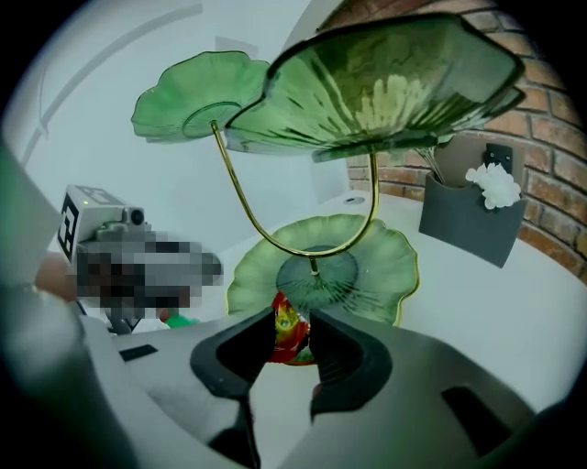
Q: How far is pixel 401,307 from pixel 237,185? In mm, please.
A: roughly 213mm
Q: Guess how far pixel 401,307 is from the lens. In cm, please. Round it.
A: I'd say 9cm.
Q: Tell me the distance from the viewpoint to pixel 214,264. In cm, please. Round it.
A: That's 12cm.
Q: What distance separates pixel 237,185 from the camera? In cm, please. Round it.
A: That's 16cm.
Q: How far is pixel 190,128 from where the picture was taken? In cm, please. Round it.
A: Maybe 11cm.
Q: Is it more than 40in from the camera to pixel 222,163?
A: No.
